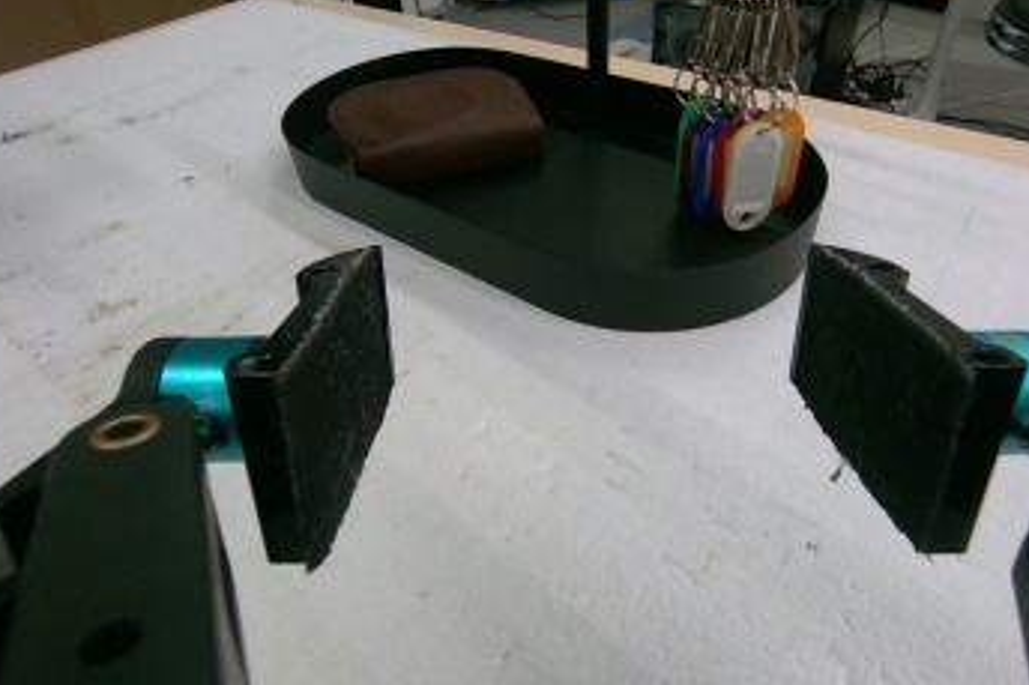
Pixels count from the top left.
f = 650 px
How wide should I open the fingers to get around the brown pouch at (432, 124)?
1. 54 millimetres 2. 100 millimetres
2. 100 millimetres
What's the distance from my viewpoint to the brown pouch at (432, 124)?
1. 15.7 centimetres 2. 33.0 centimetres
2. 33.0 centimetres
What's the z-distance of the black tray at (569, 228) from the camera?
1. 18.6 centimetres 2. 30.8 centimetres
2. 30.8 centimetres
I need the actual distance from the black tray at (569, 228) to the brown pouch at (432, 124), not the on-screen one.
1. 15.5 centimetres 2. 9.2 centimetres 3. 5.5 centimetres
2. 9.2 centimetres
